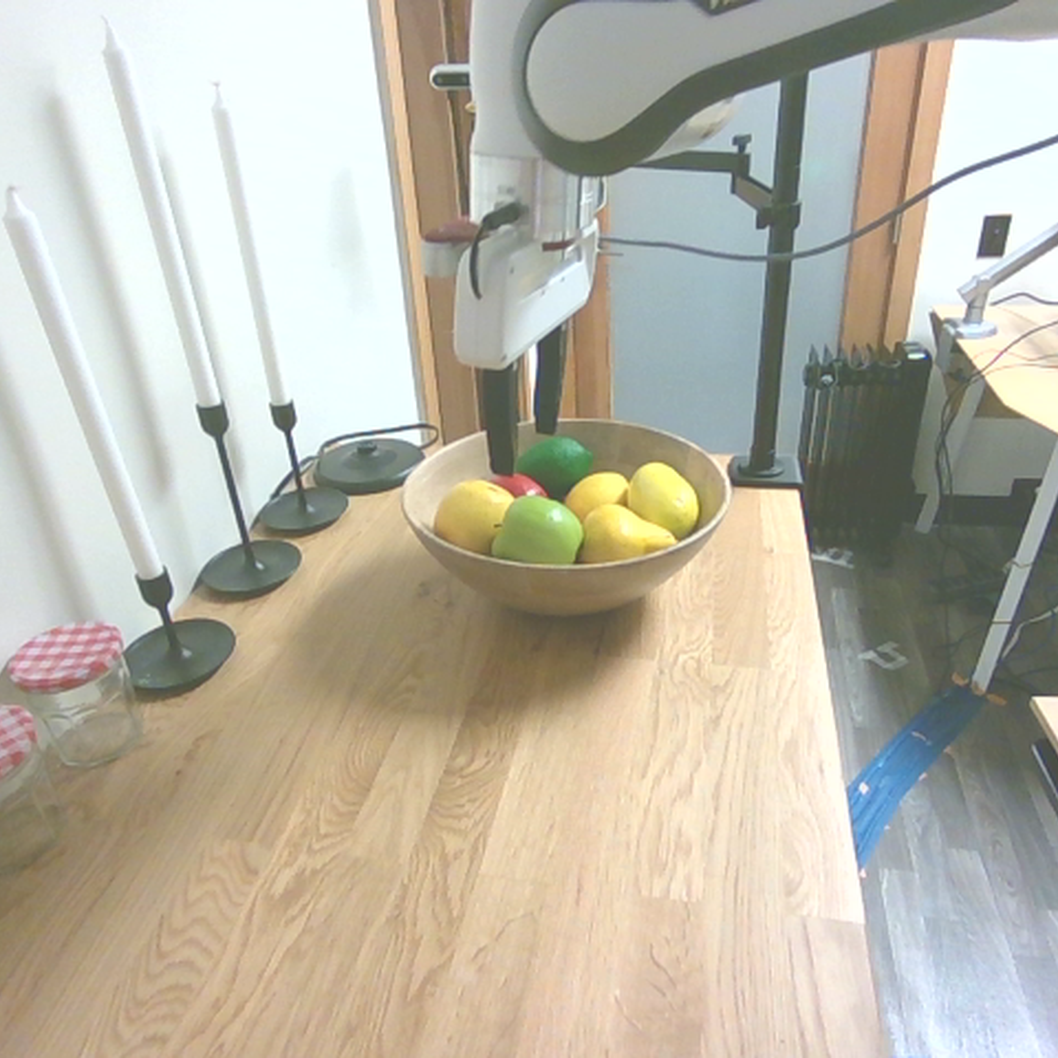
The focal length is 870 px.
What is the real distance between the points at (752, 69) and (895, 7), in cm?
6.4
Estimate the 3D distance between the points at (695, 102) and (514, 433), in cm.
27.0
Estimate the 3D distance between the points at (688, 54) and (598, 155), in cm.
6.4
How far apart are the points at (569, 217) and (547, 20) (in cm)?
15.7
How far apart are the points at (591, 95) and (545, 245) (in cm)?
16.9
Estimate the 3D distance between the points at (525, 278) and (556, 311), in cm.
6.8
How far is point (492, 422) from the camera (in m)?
0.645
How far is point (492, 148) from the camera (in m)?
0.566
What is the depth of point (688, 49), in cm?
41.8
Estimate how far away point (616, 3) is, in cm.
42.0
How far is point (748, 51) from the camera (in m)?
0.411
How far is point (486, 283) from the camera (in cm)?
55.2
